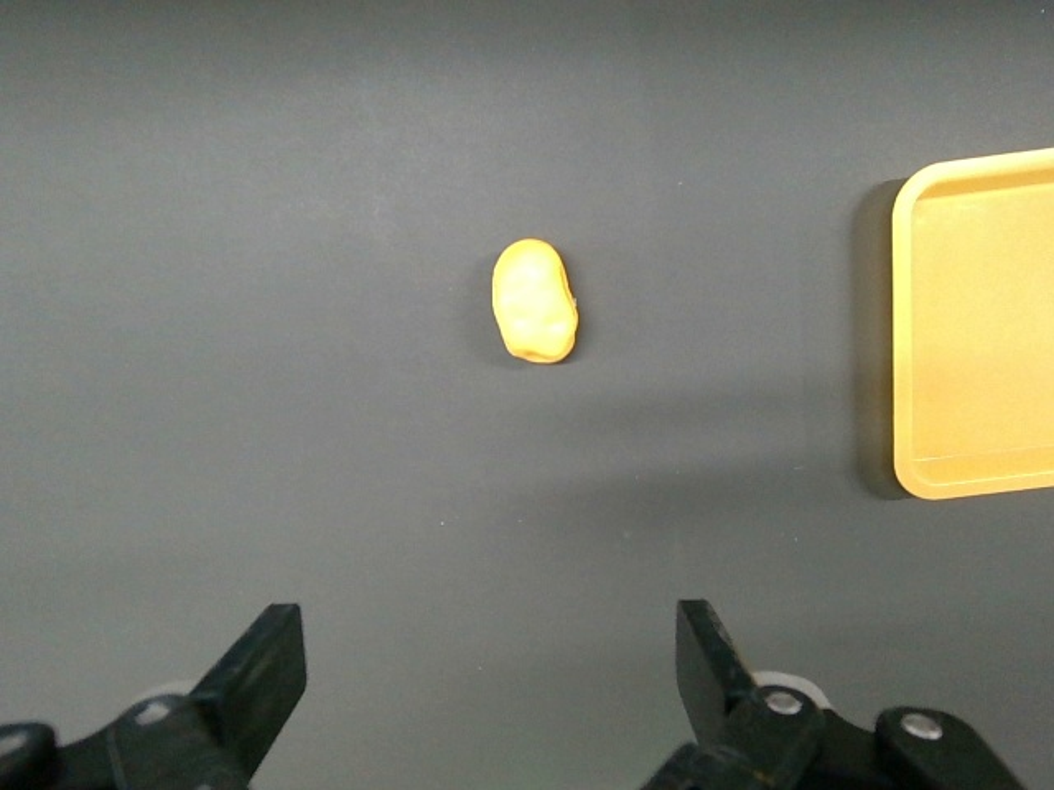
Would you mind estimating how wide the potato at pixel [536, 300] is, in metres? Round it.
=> Approximately 0.06 m.
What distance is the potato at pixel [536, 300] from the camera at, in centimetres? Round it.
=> Approximately 46 cm.
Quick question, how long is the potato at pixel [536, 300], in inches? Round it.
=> Approximately 4 in.
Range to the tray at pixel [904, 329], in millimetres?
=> Approximately 484 mm.
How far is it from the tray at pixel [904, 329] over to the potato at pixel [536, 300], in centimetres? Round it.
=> Approximately 28 cm.
